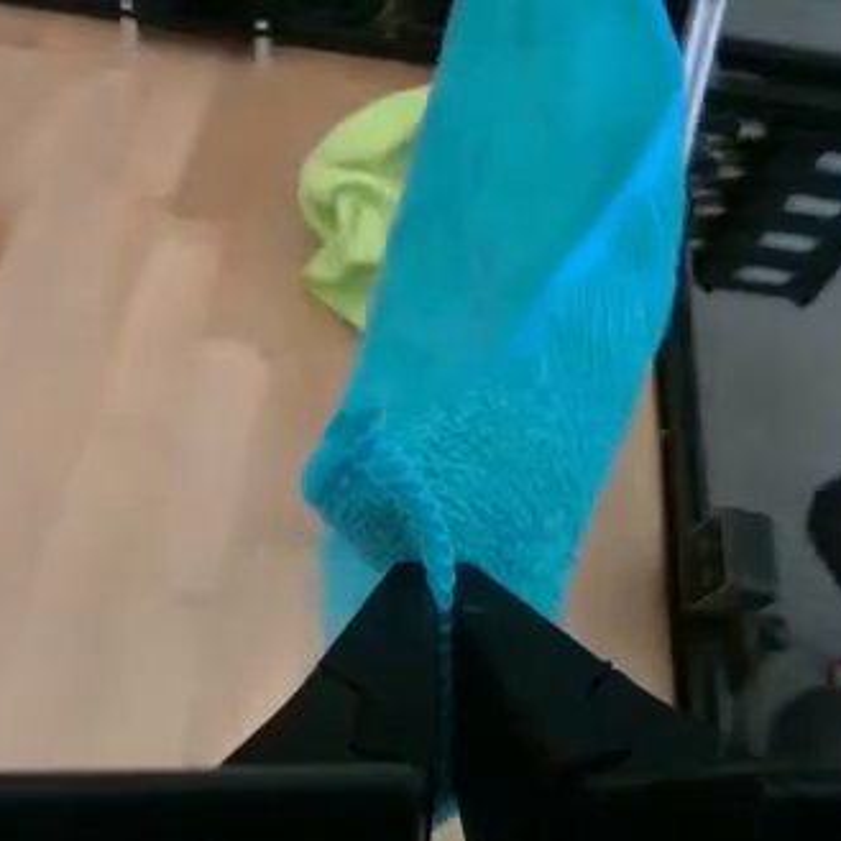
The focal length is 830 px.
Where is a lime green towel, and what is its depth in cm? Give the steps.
Pixel: (354, 175)
Edge pixels: (319, 298), (373, 104)
Size in pixels = sqrt((373 - 319)**2 + (298 - 104)**2) = 201 px
Real size ~ 13.2 cm
Distance from the camera = focal length * real size / size in pixels = 830 * 13.2 / 201 = 54.5 cm
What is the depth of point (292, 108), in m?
0.629
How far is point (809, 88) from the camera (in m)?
0.648
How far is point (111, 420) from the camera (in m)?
0.476
